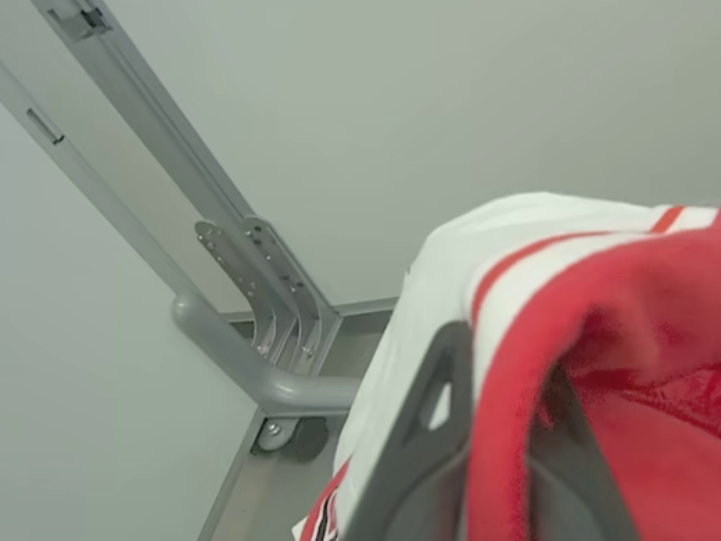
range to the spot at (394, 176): 72.6 centimeters
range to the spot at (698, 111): 56.5 centimeters
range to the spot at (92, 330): 63.0 centimeters
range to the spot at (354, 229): 80.0 centimeters
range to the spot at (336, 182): 75.8 centimeters
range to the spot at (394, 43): 62.4 centimeters
